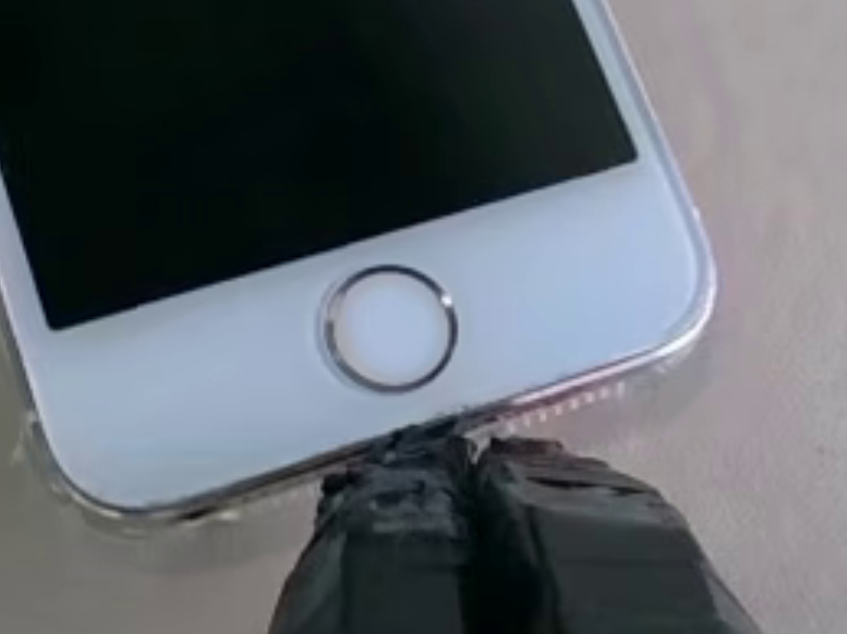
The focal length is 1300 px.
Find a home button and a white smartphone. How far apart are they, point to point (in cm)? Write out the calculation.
Home button: at (394, 334), depth: about 10.8 cm
White smartphone: at (322, 181), depth: about 11.0 cm
Offset across the image: about 1.4 cm
Depth offset = 11.0 - 10.8 = 0.2 cm
Straight-line distance = sqrt(offset across the image^2 + depth offset^2) = sqrt(1.4^2 + 0.2^2) = 1.4 cm
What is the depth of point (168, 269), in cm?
10.7
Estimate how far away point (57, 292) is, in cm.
10.6
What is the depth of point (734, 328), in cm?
11.6
